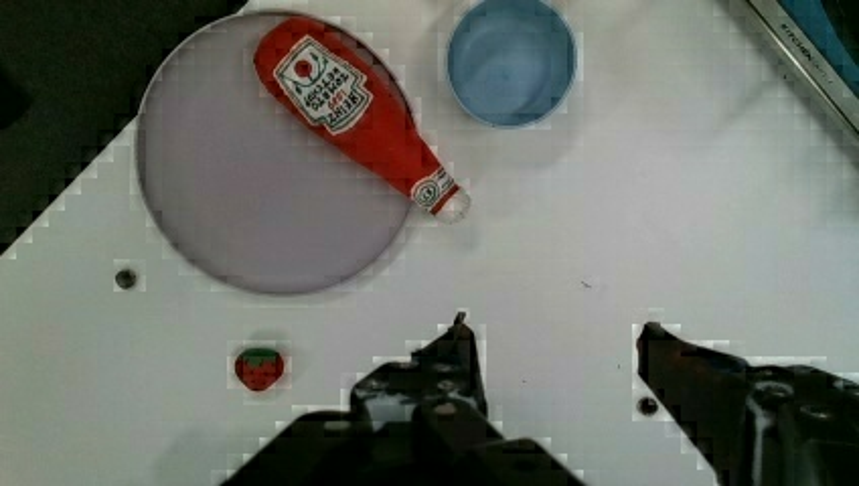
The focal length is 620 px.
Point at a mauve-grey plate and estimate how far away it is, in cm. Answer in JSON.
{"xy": [233, 203], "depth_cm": 53.5}
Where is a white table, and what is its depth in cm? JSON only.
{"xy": [608, 221], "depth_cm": 55.0}
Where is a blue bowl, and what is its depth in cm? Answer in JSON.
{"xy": [513, 61], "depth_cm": 53.4}
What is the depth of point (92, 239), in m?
0.54
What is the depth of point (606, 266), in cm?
54.9
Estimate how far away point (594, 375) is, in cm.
54.3
